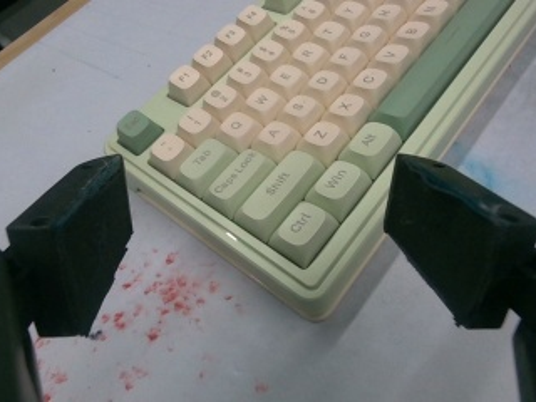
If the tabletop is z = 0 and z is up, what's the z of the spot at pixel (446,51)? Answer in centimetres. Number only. 2.9
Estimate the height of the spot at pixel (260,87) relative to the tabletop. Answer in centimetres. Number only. 2.9
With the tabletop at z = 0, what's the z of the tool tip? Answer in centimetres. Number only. 6.3
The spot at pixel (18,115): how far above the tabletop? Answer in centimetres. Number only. 0.0
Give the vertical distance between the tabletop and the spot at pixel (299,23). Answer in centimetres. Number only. 3.5
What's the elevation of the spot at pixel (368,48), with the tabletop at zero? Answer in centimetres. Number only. 2.9
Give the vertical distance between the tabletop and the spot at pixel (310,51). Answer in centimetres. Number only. 3.1
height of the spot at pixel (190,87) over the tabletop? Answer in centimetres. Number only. 3.6
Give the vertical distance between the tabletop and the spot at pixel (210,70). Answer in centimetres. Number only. 3.5
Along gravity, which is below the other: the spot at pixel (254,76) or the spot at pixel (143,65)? spot at pixel (143,65)
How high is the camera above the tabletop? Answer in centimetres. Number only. 14.7
